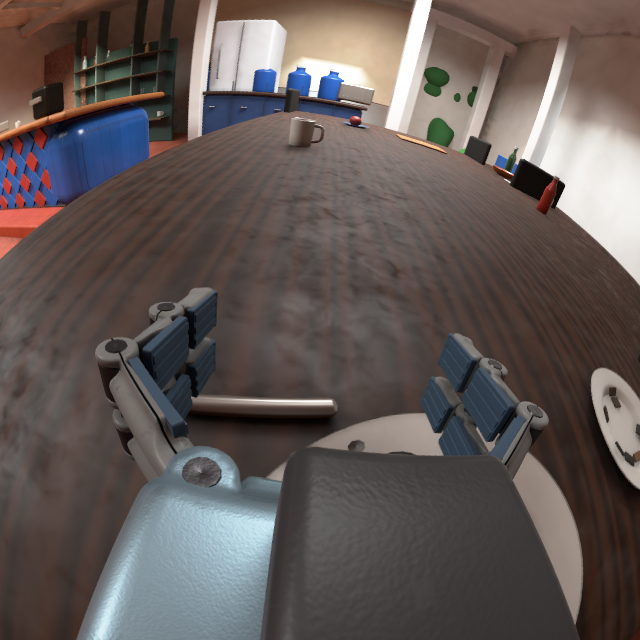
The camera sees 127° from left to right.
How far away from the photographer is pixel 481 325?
0.315m

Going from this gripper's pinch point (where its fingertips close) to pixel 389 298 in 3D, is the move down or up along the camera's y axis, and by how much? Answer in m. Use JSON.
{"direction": "up", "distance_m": 0.041}

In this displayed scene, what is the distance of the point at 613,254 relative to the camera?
5.428ft

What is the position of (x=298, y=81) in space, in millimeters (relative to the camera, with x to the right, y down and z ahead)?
(-275, -3054, 2803)

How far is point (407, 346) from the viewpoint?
26.8cm

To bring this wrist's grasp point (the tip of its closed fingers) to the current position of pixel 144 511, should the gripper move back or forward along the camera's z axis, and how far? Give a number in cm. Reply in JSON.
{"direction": "back", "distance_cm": 11.5}

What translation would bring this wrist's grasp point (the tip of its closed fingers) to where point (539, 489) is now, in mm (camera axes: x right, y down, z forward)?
(171, 119, 6)

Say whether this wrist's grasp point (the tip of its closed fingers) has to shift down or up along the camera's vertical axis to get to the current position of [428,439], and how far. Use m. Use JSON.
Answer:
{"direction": "down", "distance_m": 0.068}

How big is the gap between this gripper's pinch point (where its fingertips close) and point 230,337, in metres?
0.123

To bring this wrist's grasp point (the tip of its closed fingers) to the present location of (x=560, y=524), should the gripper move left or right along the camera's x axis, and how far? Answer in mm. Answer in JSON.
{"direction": "right", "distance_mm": 188}

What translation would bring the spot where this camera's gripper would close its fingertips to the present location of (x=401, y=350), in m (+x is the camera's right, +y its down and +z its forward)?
(0.072, 0.012, 0.115)

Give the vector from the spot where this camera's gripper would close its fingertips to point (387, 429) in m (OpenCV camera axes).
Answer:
(0.041, 0.058, 0.035)

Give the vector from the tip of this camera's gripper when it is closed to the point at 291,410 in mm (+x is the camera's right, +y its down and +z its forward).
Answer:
(-24, 44, 40)

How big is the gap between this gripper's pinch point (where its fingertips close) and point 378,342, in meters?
0.127

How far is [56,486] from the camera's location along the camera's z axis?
0.375ft

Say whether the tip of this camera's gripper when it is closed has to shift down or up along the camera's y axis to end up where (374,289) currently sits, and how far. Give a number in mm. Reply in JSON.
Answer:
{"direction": "up", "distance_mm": 52}

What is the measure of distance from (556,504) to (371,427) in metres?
0.180

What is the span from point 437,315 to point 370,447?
0.193 metres

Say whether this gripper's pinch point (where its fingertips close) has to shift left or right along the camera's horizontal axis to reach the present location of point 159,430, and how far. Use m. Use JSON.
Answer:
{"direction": "left", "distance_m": 0.042}
